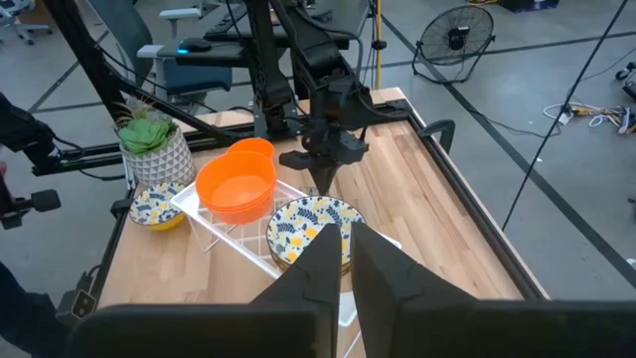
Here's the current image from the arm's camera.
**Question:** find the forward offset of the plain orange mini bowl at (235, 184) from the fingertips along the tool axis
A rough figure will do. Tell me briefly.
**Answer:** About 39 cm, forward only.

**Question:** Identify whether the plain orange mini bowl at (235, 184) is left or right of the gripper in the image. Tell me briefly.
**Answer:** The plain orange mini bowl at (235, 184)? left.

